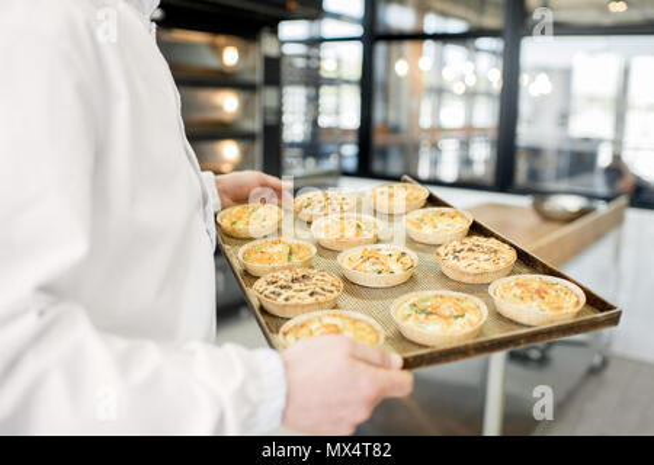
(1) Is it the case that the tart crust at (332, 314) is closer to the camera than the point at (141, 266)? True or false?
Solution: false
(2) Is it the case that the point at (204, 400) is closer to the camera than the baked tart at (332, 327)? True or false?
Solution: true
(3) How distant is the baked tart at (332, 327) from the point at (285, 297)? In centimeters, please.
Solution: Around 8.7 cm, point to point.
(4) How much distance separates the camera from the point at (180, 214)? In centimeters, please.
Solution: Looks like 84.3 cm.
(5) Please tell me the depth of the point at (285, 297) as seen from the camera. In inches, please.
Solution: About 39.8 in from the camera.
